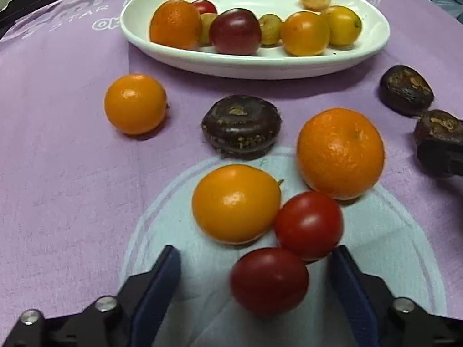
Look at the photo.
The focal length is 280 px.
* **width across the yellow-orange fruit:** 0.035 metres.
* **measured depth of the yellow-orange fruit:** 0.107 metres.
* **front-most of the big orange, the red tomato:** The red tomato.
